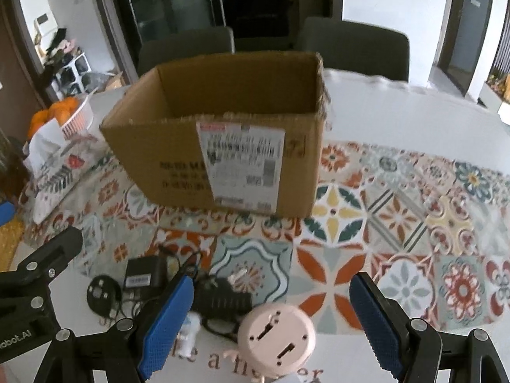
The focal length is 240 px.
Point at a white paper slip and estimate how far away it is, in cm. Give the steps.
Pixel: (242, 156)
Edge pixels: (204, 162), (280, 171)
Size in pixels = √((280 − 204)² + (171 − 162)²) = 77 px
Real size ≈ 7.5 cm
Depth = focal length × real size / size in pixels = 240 × 7.5 / 77 = 23.4 cm
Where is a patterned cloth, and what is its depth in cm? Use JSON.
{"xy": [463, 243], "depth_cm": 25.7}
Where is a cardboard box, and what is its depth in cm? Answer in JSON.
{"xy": [219, 130], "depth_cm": 18.9}
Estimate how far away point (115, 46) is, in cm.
115.8
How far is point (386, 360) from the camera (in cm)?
6.6
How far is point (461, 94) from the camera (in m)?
1.95
